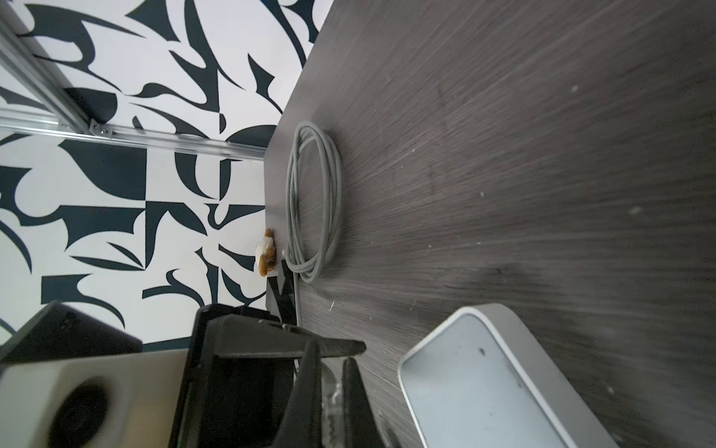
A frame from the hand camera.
Camera distance of pixel (524, 298)?
A. 5.8 centimeters
B. 11.1 centimeters
Answer:
B
Is the distance from the camera to pixel (172, 227) smaller than the distance from the camera to pixel (337, 240)?
A. Yes
B. No
Answer:
B
What's the distance to pixel (548, 425) from the camera position?
A. 5.1 centimeters
B. 8.4 centimeters
C. 14.0 centimeters
D. 23.3 centimeters
Answer:
B
Estimate the distance that separates pixel (524, 298) and pixel (337, 240).
A. 45.5 centimeters
B. 29.7 centimeters
C. 19.3 centimeters
Answer:
C
Now determine: pixel (452, 16) or pixel (101, 137), which is farther from the camera?
A. pixel (452, 16)
B. pixel (101, 137)
Answer:
B
I need to know: is pixel (581, 335) over 20 centimeters from the camera?
A. Yes
B. No
Answer:
B
